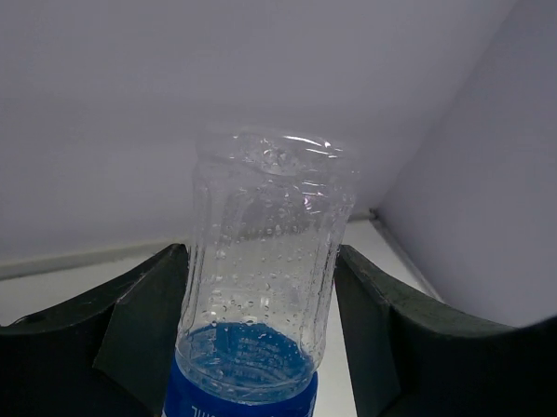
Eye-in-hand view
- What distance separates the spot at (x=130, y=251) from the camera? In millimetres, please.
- 667 millimetres.
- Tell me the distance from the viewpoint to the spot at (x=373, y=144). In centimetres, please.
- 79.6 centimetres.
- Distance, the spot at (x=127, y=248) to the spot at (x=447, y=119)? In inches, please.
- 28.2 inches.
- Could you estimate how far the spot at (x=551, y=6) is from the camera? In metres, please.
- 0.618 metres.
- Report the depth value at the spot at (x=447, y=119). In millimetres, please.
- 800 millimetres.
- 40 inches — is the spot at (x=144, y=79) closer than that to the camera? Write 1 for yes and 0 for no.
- 1
